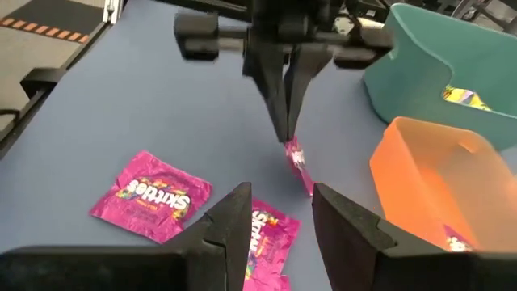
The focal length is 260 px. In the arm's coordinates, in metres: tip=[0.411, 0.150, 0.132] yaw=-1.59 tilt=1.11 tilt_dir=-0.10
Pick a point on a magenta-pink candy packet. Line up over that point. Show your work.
Magenta-pink candy packet: pixel (293, 148)
Spot straight below the gripper: (245, 286)
Error right in the image ≈ 0.030 m
Error up in the image ≈ 0.096 m
Image right, in the arm's axes = (cos(yaw), sin(yaw)) = (cos(-1.59), sin(-1.59)) = (-0.019, -1.000)
Image up, in the arm's axes = (-sin(yaw), cos(yaw)) = (1.000, -0.019)
Move = error right · image right + error up · image up = 0.030 · (-0.019, -1.000) + 0.096 · (1.000, -0.019) = (0.095, -0.032) m
Target = tip + move = (0.411, 0.150) + (0.095, -0.032) = (0.506, 0.118) m
Distance to move = √(0.095² + (-0.032)²) = 0.100 m
Lined up to begin with (within 0.02 m)? 0.100 ≥ 0.02, so no
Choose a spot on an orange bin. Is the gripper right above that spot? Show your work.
Orange bin: pixel (446, 185)
Spot straight below the gripper: (245, 286)
Error right in the image ≈ 0.255 m
Error up in the image ≈ 0.132 m
Image right, in the arm's axes = (cos(yaw), sin(yaw)) = (cos(-1.59), sin(-1.59)) = (-0.019, -1.000)
Image up, in the arm's axes = (-sin(yaw), cos(yaw)) = (1.000, -0.019)
Move = error right · image right + error up · image up = 0.255 · (-0.019, -1.000) + 0.132 · (1.000, -0.019) = (0.127, -0.258) m
Target = tip + move = (0.411, 0.150) + (0.127, -0.258) = (0.538, -0.108) m
Distance to move = √(0.127² + (-0.258)²) = 0.288 m
Lined up (within 0.02 m)? 0.288 ≥ 0.02, so no
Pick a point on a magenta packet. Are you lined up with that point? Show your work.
Magenta packet: pixel (155, 196)
Spot straight below the gripper: (245, 286)
Error right in the image ≈ -0.084 m
Error up in the image ≈ 0.063 m
Image right, in the arm's axes = (cos(yaw), sin(yaw)) = (cos(-1.59), sin(-1.59)) = (-0.019, -1.000)
Image up, in the arm's axes = (-sin(yaw), cos(yaw)) = (1.000, -0.019)
Move = error right · image right + error up · image up = -0.084 · (-0.019, -1.000) + 0.063 · (1.000, -0.019) = (0.065, 0.083) m
Target = tip + move = (0.411, 0.150) + (0.065, 0.083) = (0.476, 0.233) m
Distance to move = √(0.065² + 0.083²) = 0.105 m
Lined up (within 0.02 m)? 0.105 ≥ 0.02, so no
